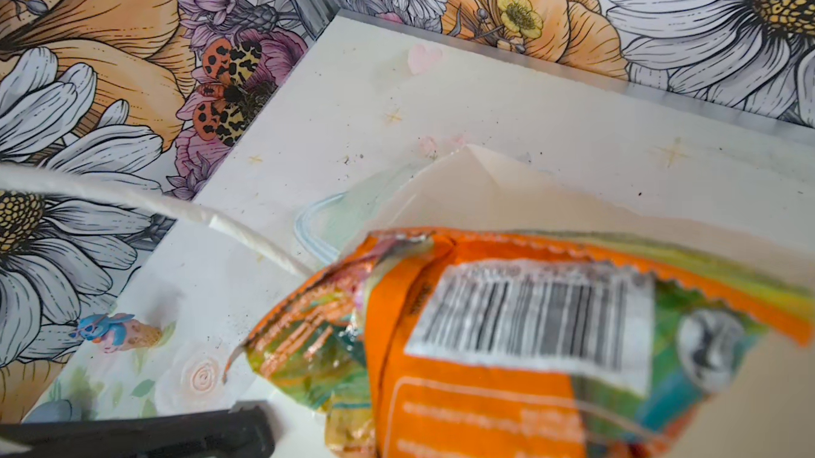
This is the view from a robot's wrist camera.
Depth aside, aligning with the packet at 509,361 needs a move of 0.7 centimeters to the right and 4.0 centimeters up.
The packet at 509,361 has a depth from the camera of 6.1 centimeters.
